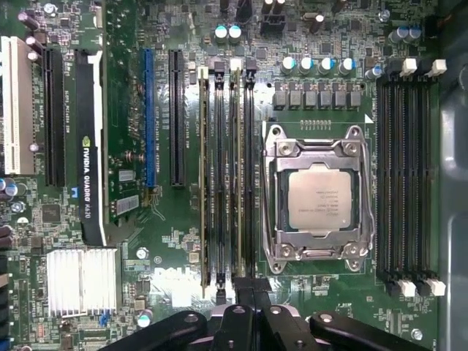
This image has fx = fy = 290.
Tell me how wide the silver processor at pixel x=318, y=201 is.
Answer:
~0.044 meters
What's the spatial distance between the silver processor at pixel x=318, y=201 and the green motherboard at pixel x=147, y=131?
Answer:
~0.122 meters
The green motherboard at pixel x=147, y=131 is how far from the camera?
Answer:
~0.188 meters
